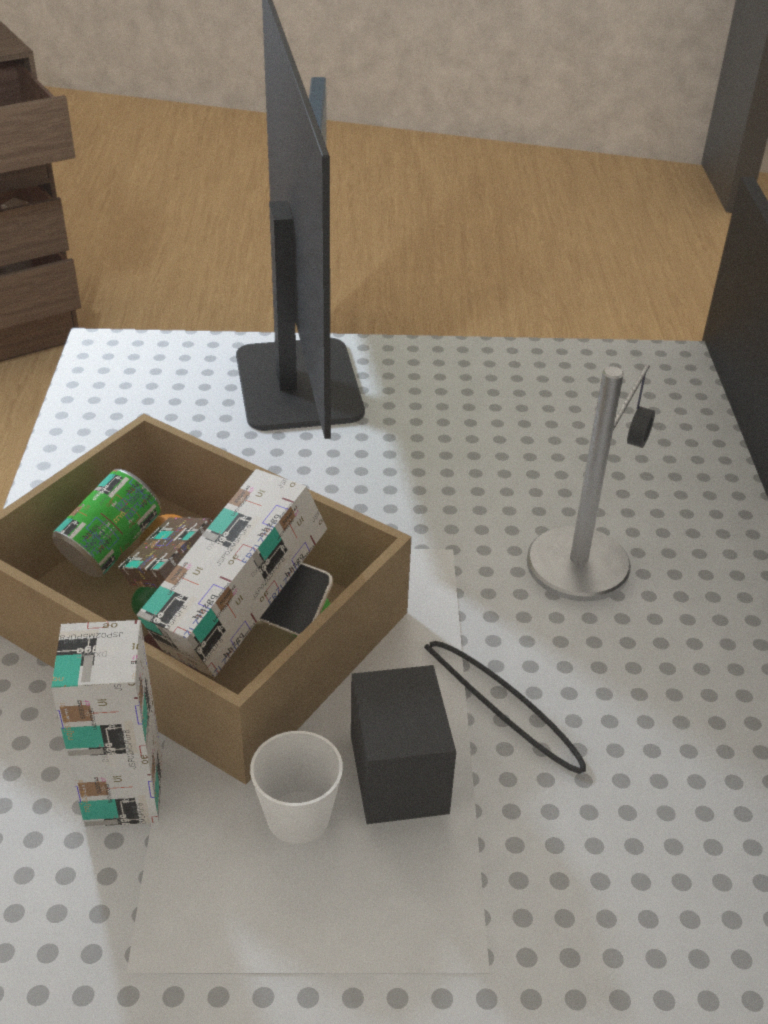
Of the two, the box at <108, 722> and the monitor at <297, 266>, which one is farther back? Tell me briefly.
The monitor is deeper.
Which one is closer up, the spot at <749, 323> or the spot at <211, 84>? Tell me briefly.
That would be the spot at <749, 323>.
Say whether the spot at <35, 903> is located less than 0.47 metres from the camera that shot this.
No
